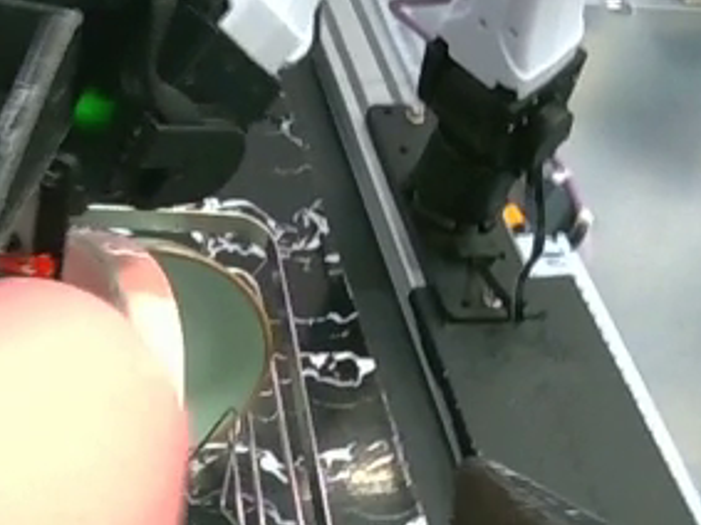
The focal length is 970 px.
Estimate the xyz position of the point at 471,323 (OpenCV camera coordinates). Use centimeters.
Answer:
(7.4, 4.0, 62.9)

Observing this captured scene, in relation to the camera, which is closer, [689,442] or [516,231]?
[689,442]

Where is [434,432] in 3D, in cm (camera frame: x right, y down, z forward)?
(4.8, 10.0, 57.1)

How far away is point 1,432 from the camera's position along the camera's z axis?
0.334 ft

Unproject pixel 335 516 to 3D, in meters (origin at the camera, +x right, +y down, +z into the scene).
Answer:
(-0.008, 0.136, 0.512)

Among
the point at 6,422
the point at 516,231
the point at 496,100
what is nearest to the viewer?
the point at 6,422

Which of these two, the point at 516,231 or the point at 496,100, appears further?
the point at 516,231

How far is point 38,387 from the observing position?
113mm

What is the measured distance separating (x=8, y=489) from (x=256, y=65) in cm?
24.7

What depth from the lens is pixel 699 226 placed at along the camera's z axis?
764 millimetres

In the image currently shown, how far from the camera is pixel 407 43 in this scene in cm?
81.8

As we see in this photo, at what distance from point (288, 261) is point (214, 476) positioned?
169 millimetres

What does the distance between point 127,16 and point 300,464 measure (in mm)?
311

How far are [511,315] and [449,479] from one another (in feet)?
0.428

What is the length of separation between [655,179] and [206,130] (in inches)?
21.82

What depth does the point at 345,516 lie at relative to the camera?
20.22 inches

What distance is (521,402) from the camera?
598 mm

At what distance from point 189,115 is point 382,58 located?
0.513 meters

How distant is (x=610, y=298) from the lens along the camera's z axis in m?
0.683

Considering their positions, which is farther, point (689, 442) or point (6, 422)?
point (689, 442)

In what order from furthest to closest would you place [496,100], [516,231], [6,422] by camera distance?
[516,231], [496,100], [6,422]

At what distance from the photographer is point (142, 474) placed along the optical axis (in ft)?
0.388

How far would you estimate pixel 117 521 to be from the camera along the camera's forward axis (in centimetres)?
10.8
